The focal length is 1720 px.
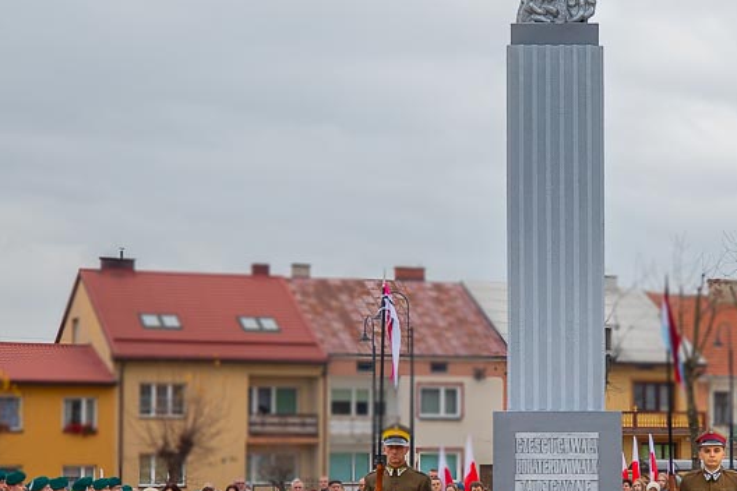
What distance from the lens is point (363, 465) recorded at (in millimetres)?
58704

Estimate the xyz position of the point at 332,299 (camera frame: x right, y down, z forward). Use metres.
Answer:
(-1.29, 1.97, 63.29)

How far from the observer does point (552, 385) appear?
13.2 m

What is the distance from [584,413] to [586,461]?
0.36 m

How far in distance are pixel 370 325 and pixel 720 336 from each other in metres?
37.2

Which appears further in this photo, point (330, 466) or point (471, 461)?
point (330, 466)

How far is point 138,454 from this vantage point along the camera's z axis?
5641cm

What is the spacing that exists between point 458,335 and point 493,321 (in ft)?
5.32

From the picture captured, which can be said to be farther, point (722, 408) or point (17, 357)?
point (722, 408)

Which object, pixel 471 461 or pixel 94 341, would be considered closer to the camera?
pixel 471 461

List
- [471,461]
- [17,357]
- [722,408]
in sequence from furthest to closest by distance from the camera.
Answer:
[722,408] → [17,357] → [471,461]

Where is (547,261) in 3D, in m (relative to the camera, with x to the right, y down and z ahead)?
(1.40, 0.13, 13.37)

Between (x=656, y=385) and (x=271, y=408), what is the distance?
14.4 m

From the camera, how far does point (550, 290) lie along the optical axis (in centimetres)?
1332

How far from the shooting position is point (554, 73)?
13.6m

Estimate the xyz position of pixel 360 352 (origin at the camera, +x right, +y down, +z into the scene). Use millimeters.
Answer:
(-255, 3710, 60019)

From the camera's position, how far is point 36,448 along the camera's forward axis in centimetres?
5523

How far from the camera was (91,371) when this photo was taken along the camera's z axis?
186 ft

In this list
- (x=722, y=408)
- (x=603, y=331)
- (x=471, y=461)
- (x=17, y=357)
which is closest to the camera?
(x=603, y=331)

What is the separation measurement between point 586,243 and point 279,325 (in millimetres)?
47276

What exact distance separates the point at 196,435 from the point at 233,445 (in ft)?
7.53

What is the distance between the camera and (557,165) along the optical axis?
13479 millimetres

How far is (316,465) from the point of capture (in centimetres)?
5961
